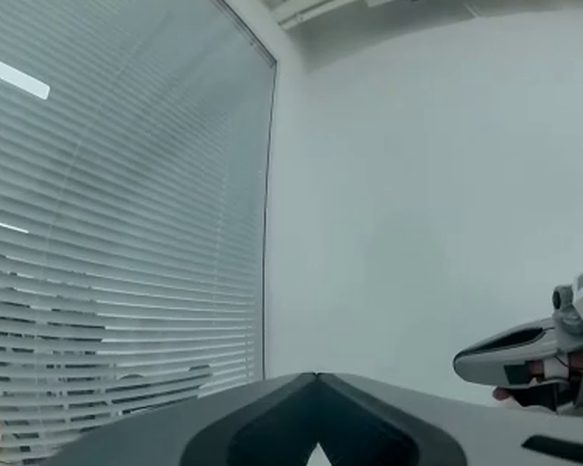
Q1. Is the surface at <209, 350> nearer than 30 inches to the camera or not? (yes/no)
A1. yes

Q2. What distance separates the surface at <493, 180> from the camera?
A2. ~26.1 inches

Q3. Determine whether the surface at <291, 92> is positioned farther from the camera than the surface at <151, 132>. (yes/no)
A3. yes

